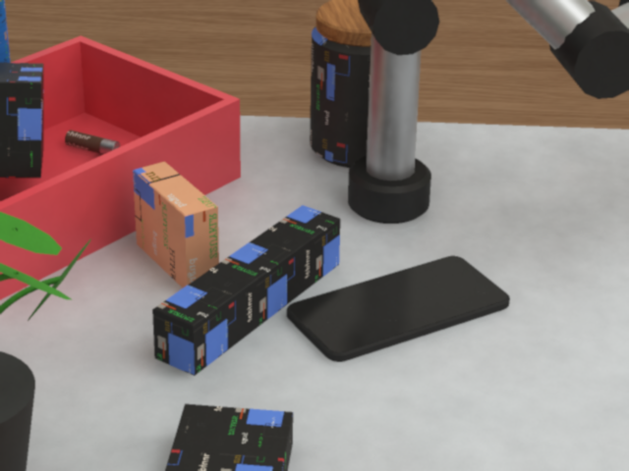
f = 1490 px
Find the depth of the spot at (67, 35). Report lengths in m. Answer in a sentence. In this image, the depth of the spot at (67, 35) is roughly 3.2 m.
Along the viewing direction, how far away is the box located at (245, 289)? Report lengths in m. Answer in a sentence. The image puts the box located at (245, 289) at a depth of 1.1 m.
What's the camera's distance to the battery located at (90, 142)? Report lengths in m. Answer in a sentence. The range from the camera to the battery located at (90, 142) is 1.3 m.
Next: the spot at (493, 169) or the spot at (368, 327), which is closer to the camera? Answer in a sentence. Comparing the spot at (493, 169) with the spot at (368, 327), the nearer to the camera is the spot at (368, 327).
